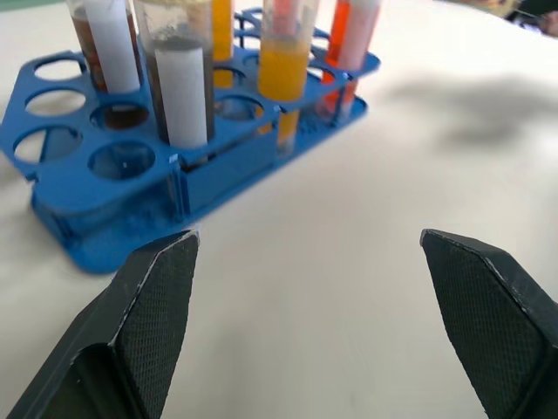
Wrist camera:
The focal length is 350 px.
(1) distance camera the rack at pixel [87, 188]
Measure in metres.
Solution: 0.147 m
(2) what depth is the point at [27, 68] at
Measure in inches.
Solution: 8.4 in
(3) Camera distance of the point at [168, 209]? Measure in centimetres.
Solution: 19.7 cm
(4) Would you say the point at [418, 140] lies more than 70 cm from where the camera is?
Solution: no
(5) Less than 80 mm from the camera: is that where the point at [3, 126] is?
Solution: no
